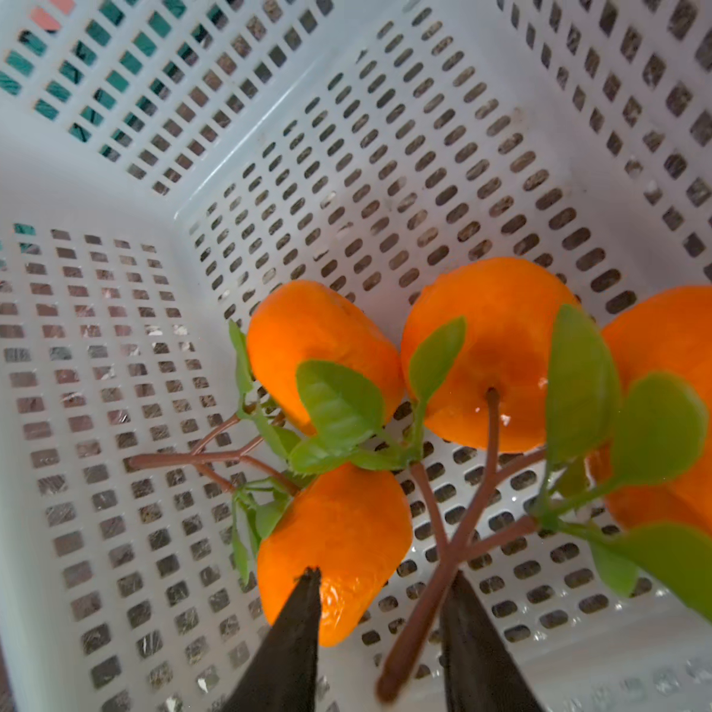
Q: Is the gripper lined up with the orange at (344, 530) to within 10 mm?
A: no
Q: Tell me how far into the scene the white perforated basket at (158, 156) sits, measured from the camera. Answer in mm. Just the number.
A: 215
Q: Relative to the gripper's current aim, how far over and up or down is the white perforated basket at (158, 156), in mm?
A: left by 119 / up by 86
